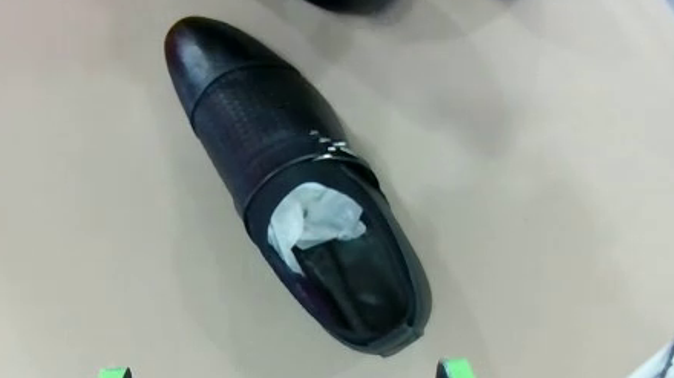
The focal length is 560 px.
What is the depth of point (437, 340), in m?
0.385
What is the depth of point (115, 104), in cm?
42.8
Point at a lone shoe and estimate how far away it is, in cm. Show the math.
Location: (301, 208)
Endpoints: (239, 212), (351, 153)
Size in the image = sqrt((351 - 239)^2 + (212 - 153)^2) = 127 px
True size: about 7.4 cm
Distance from the camera = focal length * true size / size in the image = 560 * 7.4 / 127 = 32.6 cm
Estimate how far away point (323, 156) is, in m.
0.314
